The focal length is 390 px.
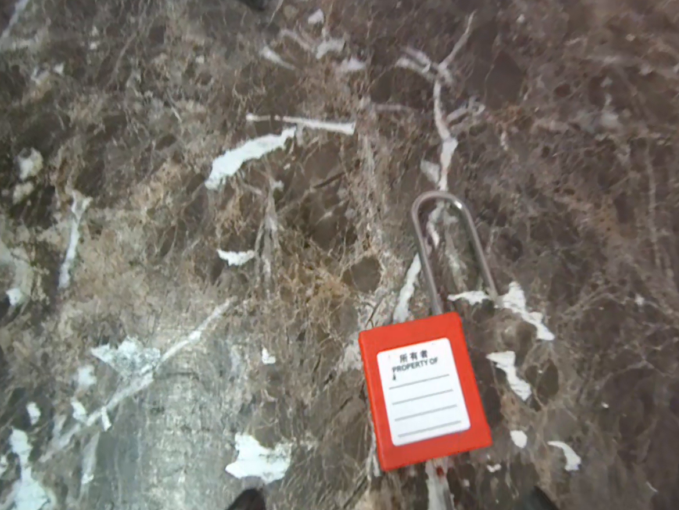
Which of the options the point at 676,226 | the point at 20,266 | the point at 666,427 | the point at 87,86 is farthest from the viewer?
the point at 87,86

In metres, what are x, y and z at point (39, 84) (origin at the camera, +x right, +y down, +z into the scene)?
(-0.155, -0.082, 0.235)

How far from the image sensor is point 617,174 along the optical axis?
0.18 meters

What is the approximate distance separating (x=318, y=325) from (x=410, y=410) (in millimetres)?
53

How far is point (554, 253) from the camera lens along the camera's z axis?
165mm

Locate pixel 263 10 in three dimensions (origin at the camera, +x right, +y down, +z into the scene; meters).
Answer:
(-0.041, -0.130, 0.242)

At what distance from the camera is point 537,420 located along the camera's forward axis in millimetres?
140

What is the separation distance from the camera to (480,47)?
0.22 metres

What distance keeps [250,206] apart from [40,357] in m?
0.10

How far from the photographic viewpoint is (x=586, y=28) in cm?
21.4

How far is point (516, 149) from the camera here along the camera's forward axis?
0.617ft

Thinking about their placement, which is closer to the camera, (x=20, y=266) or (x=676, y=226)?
(x=676, y=226)

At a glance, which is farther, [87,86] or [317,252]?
[87,86]

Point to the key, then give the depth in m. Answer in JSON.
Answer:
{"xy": [446, 507], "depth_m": 0.133}

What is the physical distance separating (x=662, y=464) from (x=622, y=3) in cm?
23.4

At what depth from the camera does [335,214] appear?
0.607ft

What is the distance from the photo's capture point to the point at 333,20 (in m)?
0.23

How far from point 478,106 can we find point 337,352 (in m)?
0.14

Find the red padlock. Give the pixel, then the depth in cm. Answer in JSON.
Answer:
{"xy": [423, 388], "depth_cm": 13.1}
